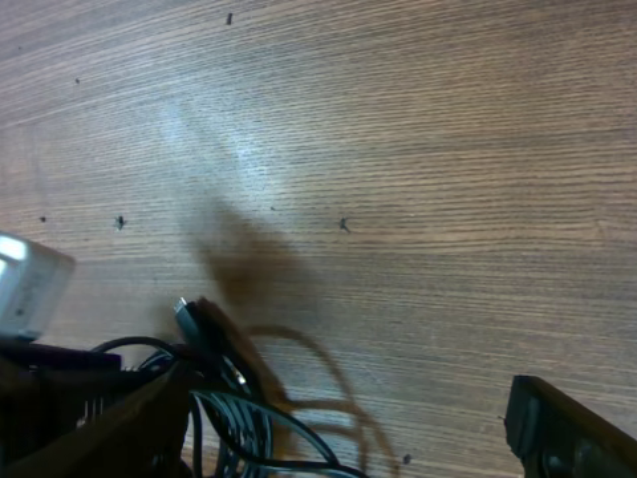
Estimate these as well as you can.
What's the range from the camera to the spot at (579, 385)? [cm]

The camera is 19.8 centimetres from the spot at (579, 385).

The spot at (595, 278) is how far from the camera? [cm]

It's about 19.0 centimetres away.

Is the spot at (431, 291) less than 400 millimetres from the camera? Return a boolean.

true

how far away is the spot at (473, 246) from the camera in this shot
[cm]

It's 21.1 centimetres away.

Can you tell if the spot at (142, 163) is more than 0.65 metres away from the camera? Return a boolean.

false

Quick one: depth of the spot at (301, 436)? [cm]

I'd say 26.6 centimetres.

